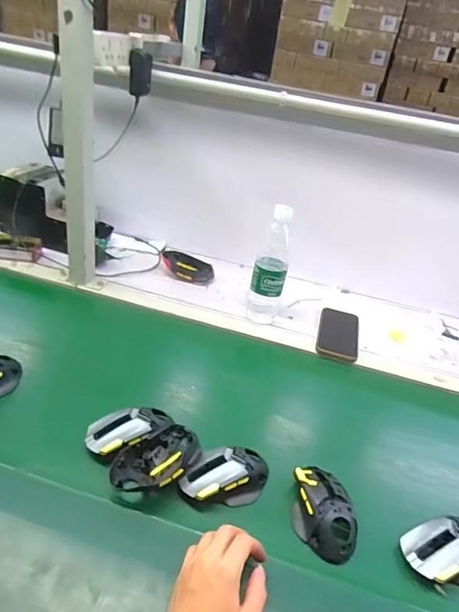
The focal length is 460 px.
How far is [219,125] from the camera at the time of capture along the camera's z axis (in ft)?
3.226

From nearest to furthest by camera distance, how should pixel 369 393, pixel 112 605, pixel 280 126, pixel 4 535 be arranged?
pixel 112 605 < pixel 4 535 < pixel 369 393 < pixel 280 126

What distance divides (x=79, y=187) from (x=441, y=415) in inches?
28.32

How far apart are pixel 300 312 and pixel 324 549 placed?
0.498 meters

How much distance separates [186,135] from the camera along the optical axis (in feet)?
3.204

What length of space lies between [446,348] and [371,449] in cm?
34.0

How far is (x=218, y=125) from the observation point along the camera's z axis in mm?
982

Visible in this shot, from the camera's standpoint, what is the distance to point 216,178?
106.0 centimetres

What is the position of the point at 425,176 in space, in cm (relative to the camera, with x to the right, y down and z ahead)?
(45.7, -30.4, 106.7)

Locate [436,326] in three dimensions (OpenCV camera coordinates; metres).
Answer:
(0.440, 0.044, 0.968)

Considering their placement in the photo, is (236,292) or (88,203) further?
(236,292)

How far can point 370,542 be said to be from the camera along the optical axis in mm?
538

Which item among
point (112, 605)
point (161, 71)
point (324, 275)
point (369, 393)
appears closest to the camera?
point (112, 605)

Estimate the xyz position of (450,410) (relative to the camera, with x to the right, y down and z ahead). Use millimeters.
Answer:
(364, 173, 754)

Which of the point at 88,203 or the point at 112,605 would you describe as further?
the point at 88,203

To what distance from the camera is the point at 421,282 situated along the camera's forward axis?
114.6 cm

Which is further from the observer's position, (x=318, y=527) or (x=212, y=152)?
(x=212, y=152)

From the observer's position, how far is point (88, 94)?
739 millimetres

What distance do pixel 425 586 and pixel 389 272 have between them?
0.789 m

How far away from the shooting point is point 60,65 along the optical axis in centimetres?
70.7

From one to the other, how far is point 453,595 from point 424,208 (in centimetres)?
84.4

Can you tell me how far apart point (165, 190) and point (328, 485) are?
0.733 meters

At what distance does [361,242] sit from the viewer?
115.2cm
